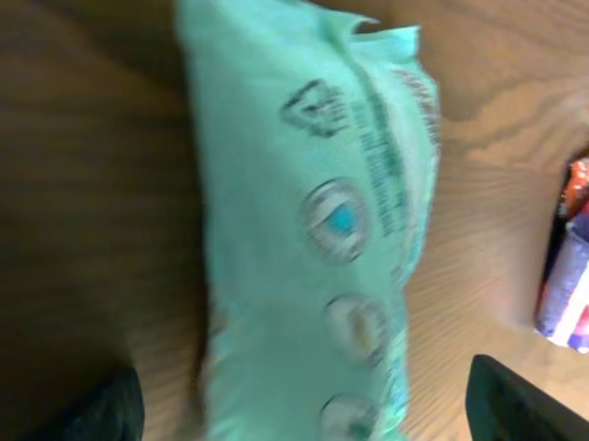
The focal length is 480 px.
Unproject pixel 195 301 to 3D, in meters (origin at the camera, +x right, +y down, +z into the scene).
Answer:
(-0.023, 0.019, 0.108)

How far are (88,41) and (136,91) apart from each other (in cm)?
1.2

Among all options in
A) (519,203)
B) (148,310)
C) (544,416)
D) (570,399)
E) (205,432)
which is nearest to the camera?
(544,416)

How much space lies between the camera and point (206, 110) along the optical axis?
7.9cm

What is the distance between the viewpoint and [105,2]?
0.079 meters

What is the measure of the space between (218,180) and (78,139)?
25 mm

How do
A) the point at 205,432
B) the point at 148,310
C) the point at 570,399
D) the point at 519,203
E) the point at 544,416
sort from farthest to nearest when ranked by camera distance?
the point at 570,399 > the point at 519,203 > the point at 205,432 > the point at 148,310 > the point at 544,416

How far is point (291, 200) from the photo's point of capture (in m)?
0.076

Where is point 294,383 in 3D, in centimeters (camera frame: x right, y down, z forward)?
(0.0, 2.9, 8.5)

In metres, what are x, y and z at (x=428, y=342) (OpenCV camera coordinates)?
(0.066, 0.060, 0.230)

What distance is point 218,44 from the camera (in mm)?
74

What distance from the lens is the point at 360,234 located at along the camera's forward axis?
0.078 m

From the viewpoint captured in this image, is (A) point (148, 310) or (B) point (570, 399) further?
(B) point (570, 399)

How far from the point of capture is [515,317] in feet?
1.191

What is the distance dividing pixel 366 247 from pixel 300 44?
35mm

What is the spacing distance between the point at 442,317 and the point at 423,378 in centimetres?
3.2

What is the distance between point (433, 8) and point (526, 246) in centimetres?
23.4

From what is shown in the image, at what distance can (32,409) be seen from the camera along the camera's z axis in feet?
0.275

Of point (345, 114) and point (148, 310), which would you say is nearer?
point (345, 114)

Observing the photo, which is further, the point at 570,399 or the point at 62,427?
the point at 570,399

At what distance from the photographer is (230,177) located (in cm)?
8.0

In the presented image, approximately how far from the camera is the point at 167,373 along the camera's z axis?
10.7 cm

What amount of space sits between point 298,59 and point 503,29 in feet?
0.592
